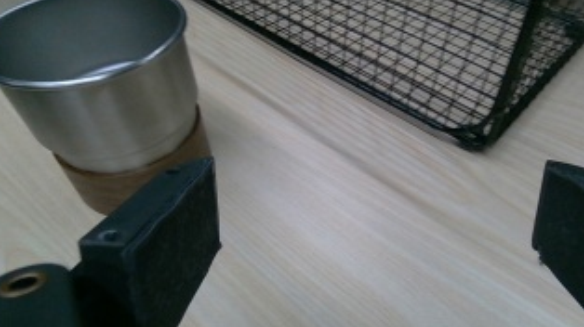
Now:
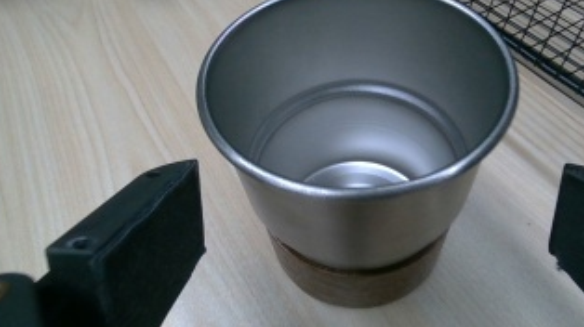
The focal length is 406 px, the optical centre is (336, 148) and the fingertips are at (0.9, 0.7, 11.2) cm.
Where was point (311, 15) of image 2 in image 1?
[75, 10]
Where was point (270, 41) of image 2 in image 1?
[41, 29]
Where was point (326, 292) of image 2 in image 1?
[109, 202]
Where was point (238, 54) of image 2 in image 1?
[12, 35]
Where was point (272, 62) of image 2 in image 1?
[49, 44]
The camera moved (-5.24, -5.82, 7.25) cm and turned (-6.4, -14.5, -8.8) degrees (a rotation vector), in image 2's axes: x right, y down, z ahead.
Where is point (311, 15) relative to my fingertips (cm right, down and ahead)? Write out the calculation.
Match in image 1: (75, 10)
Lens distortion: small
Corrected for the turn = (75, 10) rotated by (6.4, 14.5, 8.8) degrees = (218, -53)
Disparity in x = 218 − 311 = -93 px
Pixels from centre = 218 − 336 = -118 px
Depth = (focal length × move right − pixels from centre × move ahead) ÷ disparity = (406 × (-5.24) − (-118) × 7.25) ÷ (-93) = (-2127.44 − (-855.5)) ÷ (-93) = -1271.94 ÷ (-93) = 13.7 cm
Right of the camera = (x − centre x) × depth ÷ focal length = (311 − 336) × 13.7 ÷ 406 = -0.8 cm
Down from the camera = (y − centre y) × depth ÷ focal length = (15 − 148) × 13.7 ÷ 406 = -4.5 cm
Offset = (right, down, depth) − fingertips = (-0.8, -4.5, 13.7) − (0.9, 0.7, 11.2) = (-1.7, -5.2, 2.5) cm
Between the fingers? no
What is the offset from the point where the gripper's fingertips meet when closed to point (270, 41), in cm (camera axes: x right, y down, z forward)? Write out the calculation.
Match in image 1: (41, 29)
Lens distortion: small
Corrected for the turn = (41, 29) rotated by (6.4, 14.5, 8.8) degrees = (189, -36)
Disparity in x = 189 − 270 = -81 px
Pixels from centre = 189 − 336 = -147 px
Depth = (focal length × move right − pixels from centre × move ahead) ÷ disparity = (406 × (-5.24) − (-147) × 7.25) ÷ (-81) = (-2127.44 − (-1065.75)) ÷ (-81) = -1061.69 ÷ (-81) = 13.1 cm
Right of the camera = (x − centre x) × depth ÷ focal length = (270 − 336) × 13.1 ÷ 406 = -2.1 cm
Down from the camera = (y − centre y) × depth ÷ focal length = (41 − 148) × 13.1 ÷ 406 = -3.5 cm
Offset = (right, down, depth) − fingertips = (-2.1, -3.5, 13.1) − (0.9, 0.7, 11.2) = (-3.0, -4.2, 1.9) cm
Between the fingers? no
